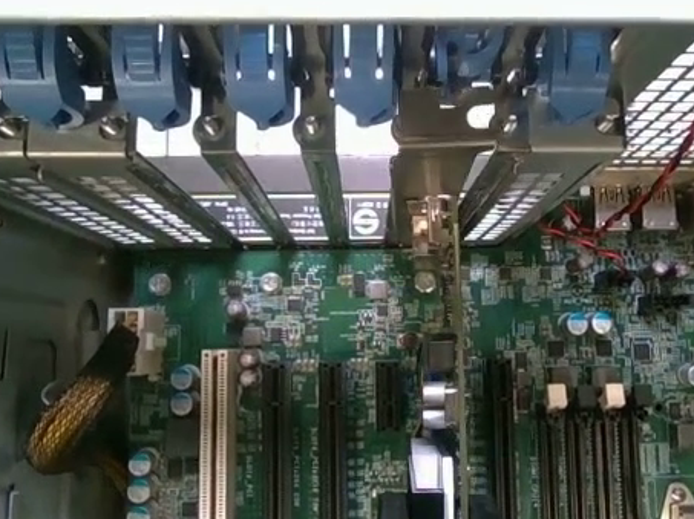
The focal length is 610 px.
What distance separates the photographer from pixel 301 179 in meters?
0.15

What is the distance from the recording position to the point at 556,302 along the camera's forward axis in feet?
0.75

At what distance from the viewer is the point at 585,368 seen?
22.3 cm

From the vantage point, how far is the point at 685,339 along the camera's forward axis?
22.4 cm

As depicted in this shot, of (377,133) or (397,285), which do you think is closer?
(377,133)

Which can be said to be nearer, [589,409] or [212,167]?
[212,167]

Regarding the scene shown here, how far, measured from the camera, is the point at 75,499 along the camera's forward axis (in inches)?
7.82

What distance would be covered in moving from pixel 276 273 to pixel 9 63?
0.13m

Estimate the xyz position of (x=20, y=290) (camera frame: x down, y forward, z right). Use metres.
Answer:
(0.009, 0.175, -0.091)

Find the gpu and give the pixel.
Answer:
[437, 397]

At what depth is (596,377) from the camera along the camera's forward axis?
220 mm

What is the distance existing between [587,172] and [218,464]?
0.513ft

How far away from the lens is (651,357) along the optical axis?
0.22 m

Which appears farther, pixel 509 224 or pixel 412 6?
pixel 509 224

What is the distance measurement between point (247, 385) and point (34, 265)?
8.0 cm

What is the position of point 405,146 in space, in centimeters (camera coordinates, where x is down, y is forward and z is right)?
(-2.4, 12.6, 1.2)

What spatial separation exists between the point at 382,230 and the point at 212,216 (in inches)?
2.27

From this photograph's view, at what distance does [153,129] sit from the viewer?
0.13 metres
